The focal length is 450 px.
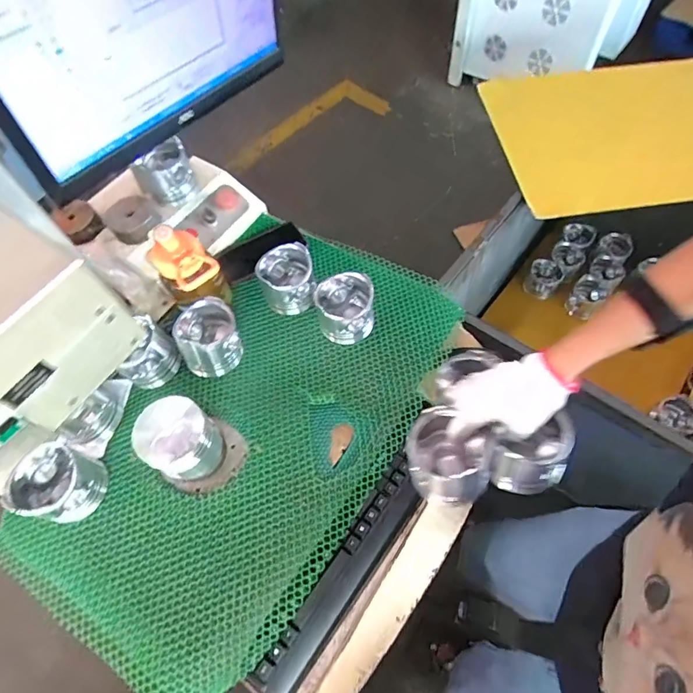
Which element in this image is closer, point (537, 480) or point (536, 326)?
point (537, 480)

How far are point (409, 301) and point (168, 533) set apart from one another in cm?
50.2

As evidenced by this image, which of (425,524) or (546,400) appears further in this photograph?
(425,524)

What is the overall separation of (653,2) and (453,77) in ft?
2.63

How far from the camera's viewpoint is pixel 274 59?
738 millimetres

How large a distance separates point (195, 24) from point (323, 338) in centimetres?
46.9

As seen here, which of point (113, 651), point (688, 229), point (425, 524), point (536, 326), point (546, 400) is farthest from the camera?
point (536, 326)

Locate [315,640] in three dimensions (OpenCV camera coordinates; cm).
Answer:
(-4.2, 40.0, 60.9)

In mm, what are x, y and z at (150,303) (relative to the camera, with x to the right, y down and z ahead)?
(-339, -75, 774)

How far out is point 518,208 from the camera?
96.1cm

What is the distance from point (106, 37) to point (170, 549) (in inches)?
25.32

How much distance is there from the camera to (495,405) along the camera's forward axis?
0.51m

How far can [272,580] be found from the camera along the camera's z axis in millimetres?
567

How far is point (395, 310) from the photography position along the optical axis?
0.76 m

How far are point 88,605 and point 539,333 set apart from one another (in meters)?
1.37

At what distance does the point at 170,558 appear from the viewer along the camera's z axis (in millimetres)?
584

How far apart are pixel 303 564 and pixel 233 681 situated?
0.16 metres

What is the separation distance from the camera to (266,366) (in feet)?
2.36

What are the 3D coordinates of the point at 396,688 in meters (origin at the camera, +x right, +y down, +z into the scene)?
(0.120, 0.827, 1.081)

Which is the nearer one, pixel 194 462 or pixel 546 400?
pixel 546 400

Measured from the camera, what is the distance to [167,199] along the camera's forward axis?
2.704 ft

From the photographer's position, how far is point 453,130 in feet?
6.85

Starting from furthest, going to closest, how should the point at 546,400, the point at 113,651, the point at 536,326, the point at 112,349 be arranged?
the point at 536,326 → the point at 113,651 → the point at 546,400 → the point at 112,349
